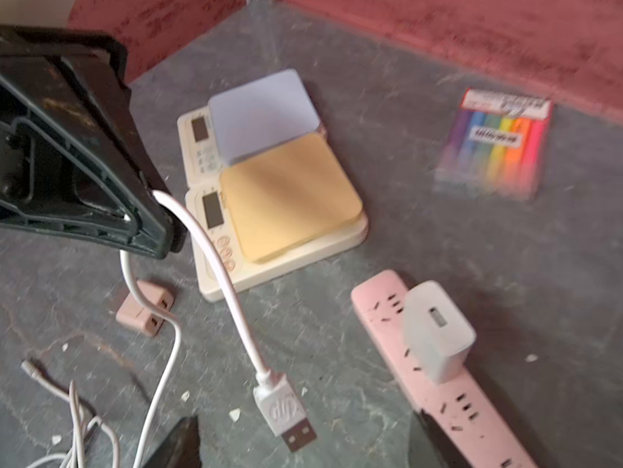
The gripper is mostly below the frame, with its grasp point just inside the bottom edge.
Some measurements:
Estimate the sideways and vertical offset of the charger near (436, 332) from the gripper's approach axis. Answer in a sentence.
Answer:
Move 0.08 m to the right and 0.07 m down.
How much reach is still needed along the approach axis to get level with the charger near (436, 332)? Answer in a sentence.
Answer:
That'd be 0.12 m.
